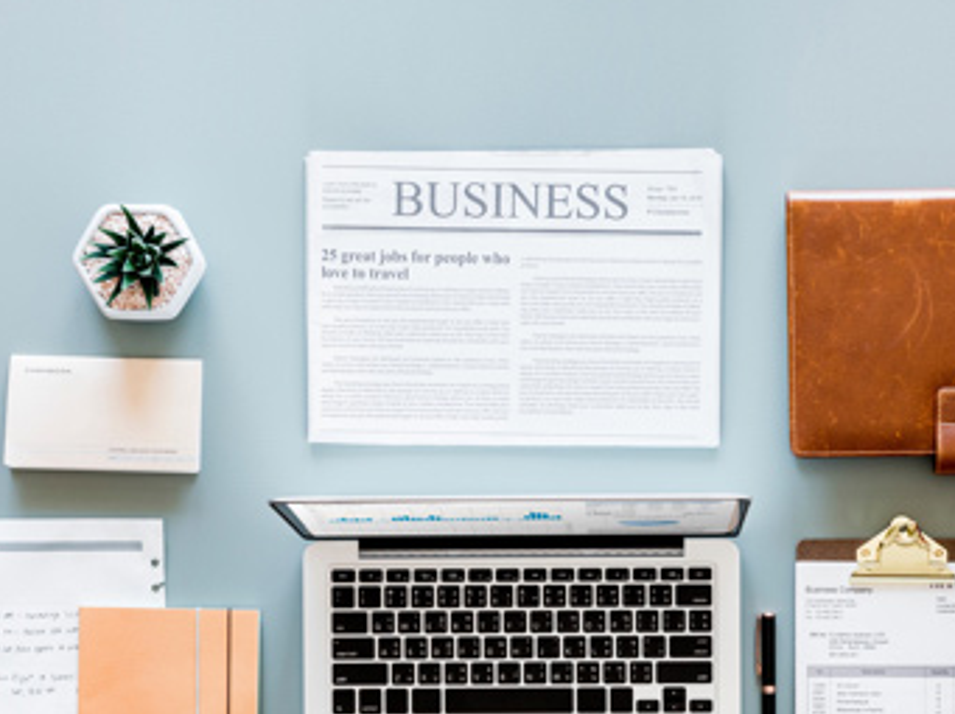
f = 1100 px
[request] Depth estimate for pixel (x=718, y=429), please. Answer in a sentence.
[reply] The estimated depth of pixel (x=718, y=429) from the camera is 0.820 m.
[request] Depth of the clipboard from the viewer? Answer in a sentence.
[reply] The clipboard sits 0.812 m from the camera.
[request] How far from the camera would you say pixel (x=942, y=99) is? Answer in a sentence.
[reply] Pixel (x=942, y=99) is at a depth of 0.812 m.
[request] Range to the laptop keyboard? Answer in a sentence.
[reply] Along the camera's viewing axis, the laptop keyboard is 0.799 m out.
[request] Can you tell if the handwritten note paper seen at (x=37, y=642) is more than 0.5 m away from the camera? Write 1 for yes and 0 for no.
[reply] 1
[request] Please tell me the depth of the laptop seen at (x=519, y=670) as seen from the camera. Answer in a sentence.
[reply] The distance from the camera to the laptop seen at (x=519, y=670) is 0.799 m.
[request] What's the camera's distance to pixel (x=278, y=600)? Answer in a sentence.
[reply] From the lens, pixel (x=278, y=600) is about 0.820 m away.
[request] Pixel (x=796, y=105) is how far from the camera? Answer in a sentence.
[reply] Pixel (x=796, y=105) is at a depth of 0.813 m.
